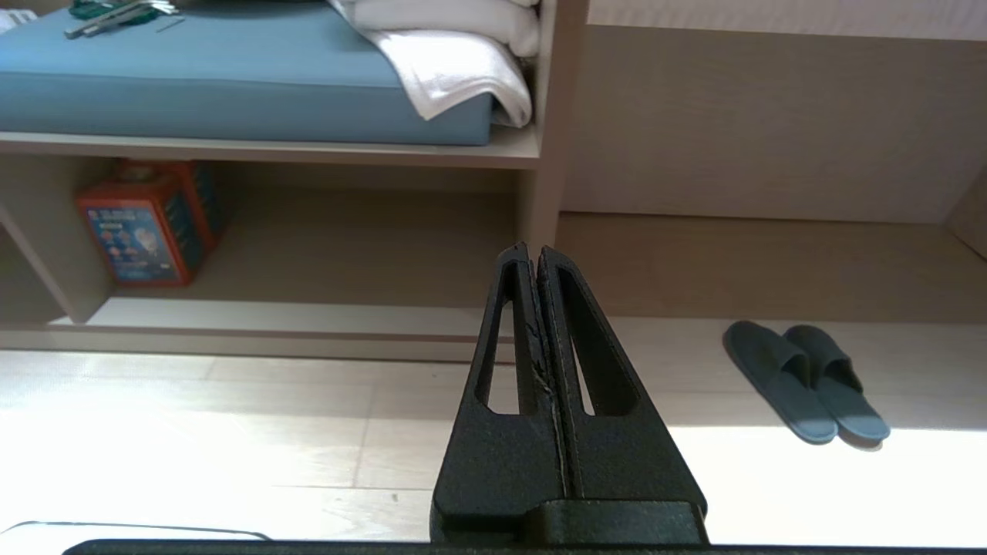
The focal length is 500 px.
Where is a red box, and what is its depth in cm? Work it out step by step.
Position in the image: (135, 213)
Edges: (124, 183), (166, 285)
Span in the image = sqrt((166 - 124)**2 + (285 - 183)**2) = 110 px
Physical span ~ 19.7 cm
Depth = focal length * physical span / span in the image = 500 * 19.7 / 110 = 89.5 cm
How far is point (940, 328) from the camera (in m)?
1.060
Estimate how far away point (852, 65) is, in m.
1.094
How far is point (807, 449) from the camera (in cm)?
83.4
